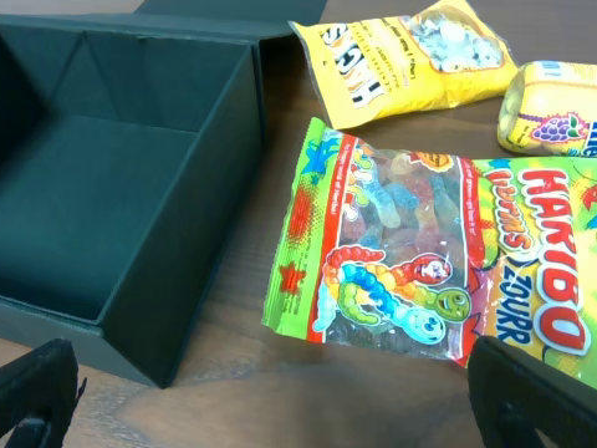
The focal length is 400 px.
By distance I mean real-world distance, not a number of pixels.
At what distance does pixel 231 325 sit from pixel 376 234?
9.2 centimetres

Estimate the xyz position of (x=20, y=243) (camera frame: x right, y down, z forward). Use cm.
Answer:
(-17.9, 1.2, 24.5)

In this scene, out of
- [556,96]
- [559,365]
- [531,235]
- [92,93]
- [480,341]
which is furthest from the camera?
[92,93]

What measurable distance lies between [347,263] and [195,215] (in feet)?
0.267

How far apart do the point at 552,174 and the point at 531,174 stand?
0.037 feet

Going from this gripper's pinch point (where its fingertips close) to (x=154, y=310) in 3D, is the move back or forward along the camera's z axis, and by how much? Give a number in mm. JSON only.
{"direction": "forward", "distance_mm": 70}

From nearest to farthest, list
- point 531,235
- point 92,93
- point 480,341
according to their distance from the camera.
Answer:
point 480,341, point 531,235, point 92,93

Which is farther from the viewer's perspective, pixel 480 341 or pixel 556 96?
pixel 556 96

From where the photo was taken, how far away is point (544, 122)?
0.262 metres

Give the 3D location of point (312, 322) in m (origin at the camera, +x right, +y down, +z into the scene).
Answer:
(0.007, 0.049, 0.201)

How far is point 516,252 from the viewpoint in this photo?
215 mm

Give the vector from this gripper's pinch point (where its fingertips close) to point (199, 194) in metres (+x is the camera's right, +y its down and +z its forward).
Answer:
(-0.039, -0.048, 0.093)

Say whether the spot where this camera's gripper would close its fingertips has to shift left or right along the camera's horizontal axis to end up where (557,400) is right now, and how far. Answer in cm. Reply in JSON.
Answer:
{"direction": "right", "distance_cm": 5.1}

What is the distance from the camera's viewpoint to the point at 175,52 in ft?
0.783

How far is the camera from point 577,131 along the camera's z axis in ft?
0.855

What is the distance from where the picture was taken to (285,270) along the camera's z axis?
213 mm

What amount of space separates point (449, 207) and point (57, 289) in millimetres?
230

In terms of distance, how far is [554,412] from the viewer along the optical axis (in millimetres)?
72

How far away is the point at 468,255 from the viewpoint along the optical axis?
0.701 feet

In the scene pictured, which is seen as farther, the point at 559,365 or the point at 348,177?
the point at 348,177

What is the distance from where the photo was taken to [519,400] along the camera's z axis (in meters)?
0.081

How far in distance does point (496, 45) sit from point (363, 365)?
0.866 ft

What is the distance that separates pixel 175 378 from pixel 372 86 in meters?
0.233

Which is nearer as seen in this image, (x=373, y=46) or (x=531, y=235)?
(x=531, y=235)

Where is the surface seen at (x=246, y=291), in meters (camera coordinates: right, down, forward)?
(-0.030, 0.039, 0.228)

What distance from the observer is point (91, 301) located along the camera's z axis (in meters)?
0.222

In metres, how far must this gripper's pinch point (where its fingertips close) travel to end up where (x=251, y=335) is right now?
0.122
